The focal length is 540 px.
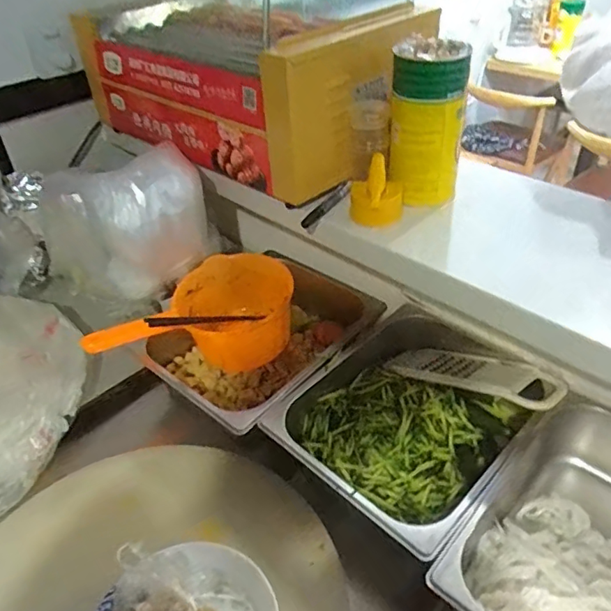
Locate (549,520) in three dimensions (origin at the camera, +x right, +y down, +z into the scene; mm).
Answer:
(292, 258, 652)

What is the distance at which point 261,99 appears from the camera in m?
0.751

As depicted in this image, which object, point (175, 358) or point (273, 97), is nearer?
point (273, 97)

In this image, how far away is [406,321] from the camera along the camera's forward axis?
828 millimetres

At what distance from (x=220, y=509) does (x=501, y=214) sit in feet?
1.869

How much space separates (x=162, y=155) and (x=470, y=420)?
580 mm

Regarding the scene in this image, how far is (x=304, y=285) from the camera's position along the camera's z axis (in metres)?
0.948

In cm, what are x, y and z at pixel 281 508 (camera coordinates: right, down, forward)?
(-3.1, 26.0, 69.5)

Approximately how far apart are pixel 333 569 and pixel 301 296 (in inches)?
18.17

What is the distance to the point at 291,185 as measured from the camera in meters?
0.814

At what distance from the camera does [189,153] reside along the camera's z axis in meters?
0.893

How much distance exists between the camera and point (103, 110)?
3.612ft

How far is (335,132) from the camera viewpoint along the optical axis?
77.8 cm

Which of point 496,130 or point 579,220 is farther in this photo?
point 496,130

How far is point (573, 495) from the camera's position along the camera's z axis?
0.708 meters

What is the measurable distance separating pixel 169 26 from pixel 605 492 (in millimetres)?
1019

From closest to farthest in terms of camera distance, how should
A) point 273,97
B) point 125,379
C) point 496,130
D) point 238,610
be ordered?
point 238,610
point 273,97
point 125,379
point 496,130

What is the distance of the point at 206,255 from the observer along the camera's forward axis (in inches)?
35.93

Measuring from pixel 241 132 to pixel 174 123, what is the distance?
0.675 ft

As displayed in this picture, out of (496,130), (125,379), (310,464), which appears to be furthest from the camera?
(496,130)

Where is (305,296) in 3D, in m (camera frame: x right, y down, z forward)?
(-0.001, -0.015, 0.966)

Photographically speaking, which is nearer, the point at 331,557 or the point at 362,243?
the point at 331,557

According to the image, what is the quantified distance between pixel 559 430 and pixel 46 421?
685 millimetres
